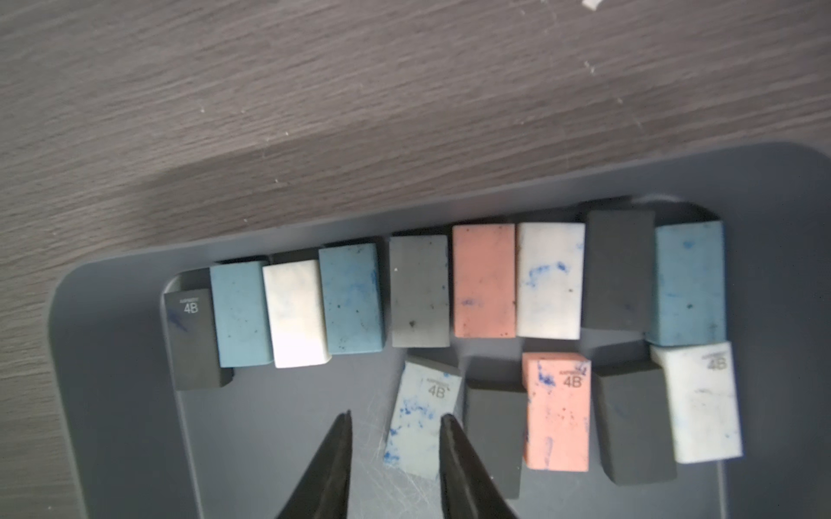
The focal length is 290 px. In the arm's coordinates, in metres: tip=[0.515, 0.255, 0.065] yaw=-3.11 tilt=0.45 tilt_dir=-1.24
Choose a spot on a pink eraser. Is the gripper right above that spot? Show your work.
Pink eraser: at (483, 244)
Spot straight below the gripper: (414, 386)
Gap right in the image ≈ 0.028 m
Gap up in the image ≈ 0.056 m
Image right, in the arm's axes = (cos(yaw), sin(yaw)) = (cos(-3.11), sin(-3.11)) = (-1.000, -0.032)
Image up, in the arm's axes = (-sin(yaw), cos(yaw)) = (0.032, -1.000)
Move = gap right × image right + gap up × image up = 0.028 × (-1.000, -0.032) + 0.056 × (0.032, -1.000) = (-0.026, -0.057) m
Target = tip + move = (0.515, 0.255) + (-0.026, -0.057) = (0.489, 0.198) m
Distance to move = √((-0.026)² + (-0.057)²) = 0.063 m
Lined up (within 0.02 m)? 0.063 ≥ 0.02, so no
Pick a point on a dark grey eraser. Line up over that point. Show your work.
Dark grey eraser: at (619, 269)
Spot straight below the gripper: (414, 386)
Gap right in the image ≈ 0.081 m
Gap up in the image ≈ 0.047 m
Image right, in the arm's axes = (cos(yaw), sin(yaw)) = (cos(-3.11), sin(-3.11)) = (-1.000, -0.032)
Image up, in the arm's axes = (-sin(yaw), cos(yaw)) = (0.032, -1.000)
Move = gap right × image right + gap up × image up = 0.081 × (-1.000, -0.032) + 0.047 × (0.032, -1.000) = (-0.079, -0.050) m
Target = tip + move = (0.515, 0.255) + (-0.079, -0.050) = (0.436, 0.205) m
Distance to move = √((-0.079)² + (-0.050)²) = 0.093 m
Already lined up (within 0.02 m)? 0.093 ≥ 0.02, so no
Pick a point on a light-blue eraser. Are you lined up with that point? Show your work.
Light-blue eraser: at (240, 310)
Spot straight below the gripper: (414, 386)
Gap right in the image ≈ -0.078 m
Gap up in the image ≈ 0.028 m
Image right, in the arm's axes = (cos(yaw), sin(yaw)) = (cos(-3.11), sin(-3.11)) = (-1.000, -0.032)
Image up, in the arm's axes = (-sin(yaw), cos(yaw)) = (0.032, -1.000)
Move = gap right × image right + gap up × image up = -0.078 × (-1.000, -0.032) + 0.028 × (0.032, -1.000) = (0.079, -0.026) m
Target = tip + move = (0.515, 0.255) + (0.079, -0.026) = (0.594, 0.229) m
Distance to move = √(0.079² + (-0.026)²) = 0.083 m
Lined up (within 0.02 m)? 0.083 ≥ 0.02, so no
